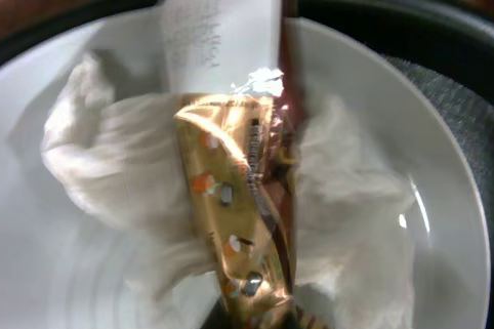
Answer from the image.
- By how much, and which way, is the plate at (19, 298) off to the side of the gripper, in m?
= left: 0.072
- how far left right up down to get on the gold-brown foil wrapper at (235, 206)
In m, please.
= left: 0.004, up: 0.030
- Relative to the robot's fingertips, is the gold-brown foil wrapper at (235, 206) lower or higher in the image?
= higher
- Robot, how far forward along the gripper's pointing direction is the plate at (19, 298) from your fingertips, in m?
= 0.006
